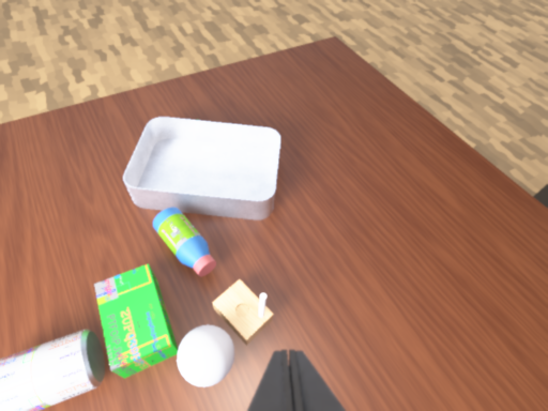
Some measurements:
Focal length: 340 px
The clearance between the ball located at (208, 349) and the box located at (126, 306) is 0.6 cm.
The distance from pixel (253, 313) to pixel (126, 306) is 15.6 cm.
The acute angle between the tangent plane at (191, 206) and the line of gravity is 0 deg.
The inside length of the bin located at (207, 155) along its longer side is 23.5 cm.
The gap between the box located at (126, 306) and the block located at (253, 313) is 5.9 cm.
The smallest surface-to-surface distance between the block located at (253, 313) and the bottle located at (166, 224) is 4.3 cm.
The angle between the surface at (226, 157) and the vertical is 90 deg.
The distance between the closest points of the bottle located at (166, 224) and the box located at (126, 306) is 3.8 cm.
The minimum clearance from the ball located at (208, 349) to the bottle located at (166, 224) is 7.5 cm.
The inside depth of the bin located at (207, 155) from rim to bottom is 5.1 cm.
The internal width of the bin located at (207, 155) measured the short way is 16.3 cm.
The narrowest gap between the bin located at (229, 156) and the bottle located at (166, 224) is 1.3 cm.
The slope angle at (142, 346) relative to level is 0 deg.
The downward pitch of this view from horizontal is 54 deg.
